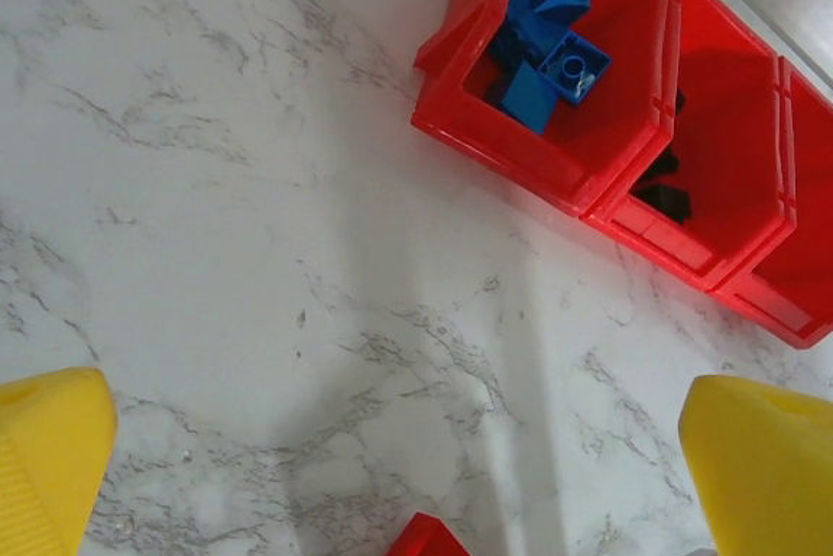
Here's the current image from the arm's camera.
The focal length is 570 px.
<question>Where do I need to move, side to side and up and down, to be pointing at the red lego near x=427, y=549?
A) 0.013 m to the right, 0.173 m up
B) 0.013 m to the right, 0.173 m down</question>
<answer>B</answer>
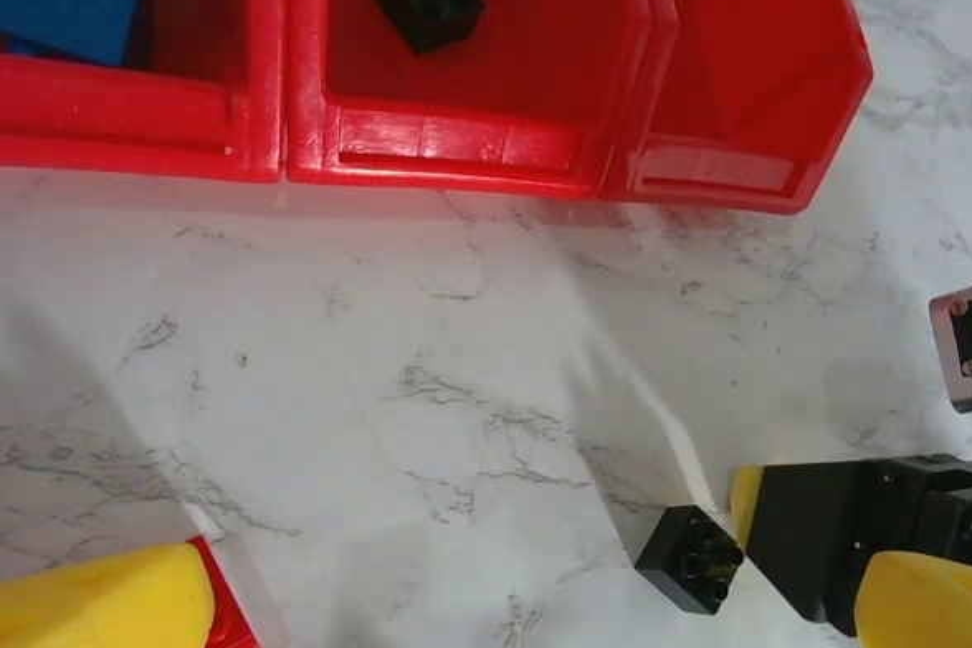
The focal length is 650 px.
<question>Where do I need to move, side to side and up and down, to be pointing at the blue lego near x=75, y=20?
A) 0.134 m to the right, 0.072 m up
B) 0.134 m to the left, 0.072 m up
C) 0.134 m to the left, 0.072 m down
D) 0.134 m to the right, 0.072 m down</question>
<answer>B</answer>
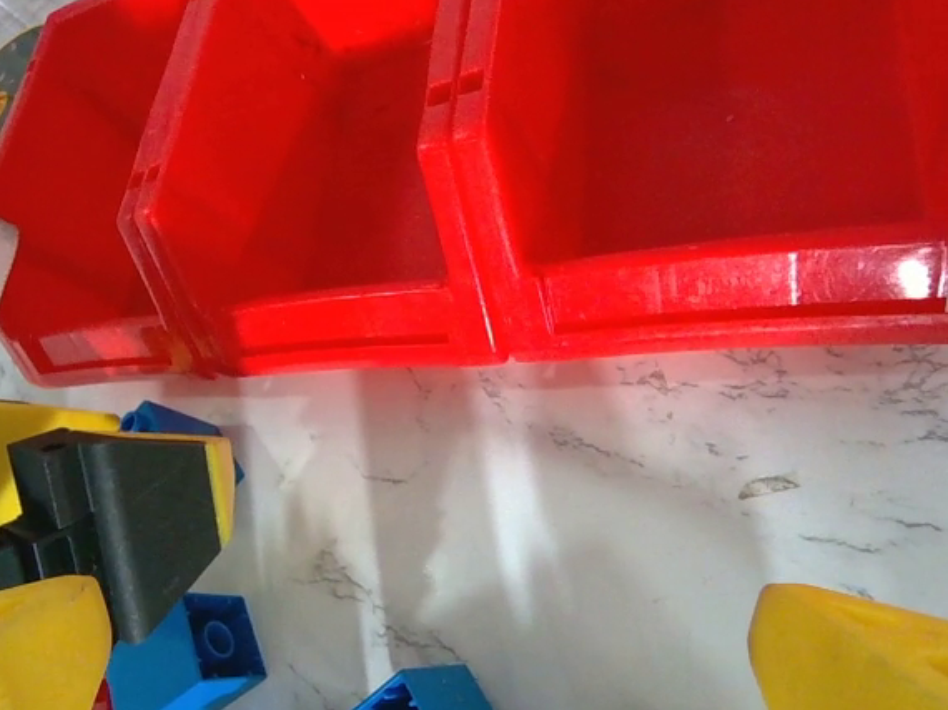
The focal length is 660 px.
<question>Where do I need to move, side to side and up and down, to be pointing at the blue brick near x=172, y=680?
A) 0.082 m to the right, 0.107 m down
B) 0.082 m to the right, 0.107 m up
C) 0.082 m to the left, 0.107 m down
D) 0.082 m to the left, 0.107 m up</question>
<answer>C</answer>
